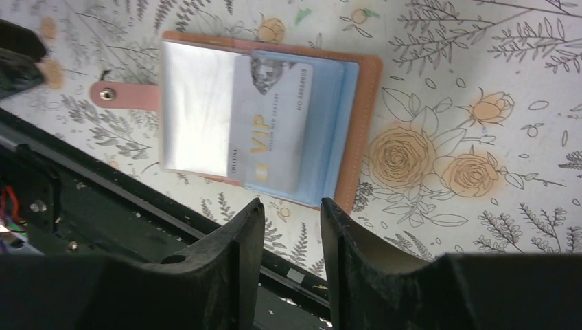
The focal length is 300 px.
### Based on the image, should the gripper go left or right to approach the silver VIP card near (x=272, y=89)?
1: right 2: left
2

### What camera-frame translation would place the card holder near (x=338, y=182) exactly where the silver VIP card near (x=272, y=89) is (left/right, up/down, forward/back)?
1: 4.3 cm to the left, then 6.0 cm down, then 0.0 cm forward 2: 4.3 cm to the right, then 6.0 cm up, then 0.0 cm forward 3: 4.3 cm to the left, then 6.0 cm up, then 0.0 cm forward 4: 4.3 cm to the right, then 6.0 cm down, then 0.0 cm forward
3

